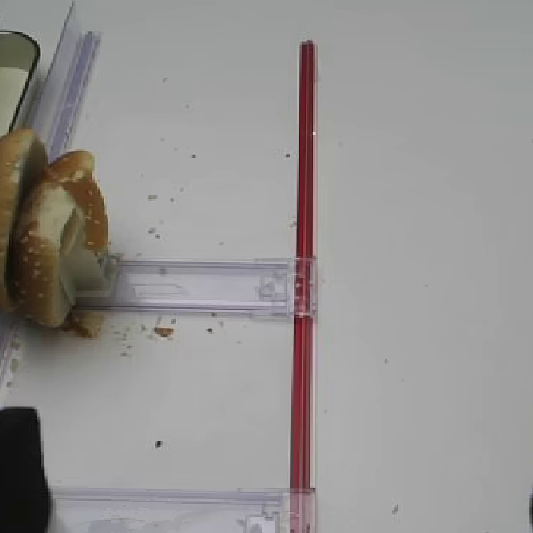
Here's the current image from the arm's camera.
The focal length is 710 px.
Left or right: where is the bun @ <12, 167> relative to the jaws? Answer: Left
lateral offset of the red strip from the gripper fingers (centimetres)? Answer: 0.7 centimeters to the right
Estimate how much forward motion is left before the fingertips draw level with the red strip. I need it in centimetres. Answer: Approximately 21.9 centimeters
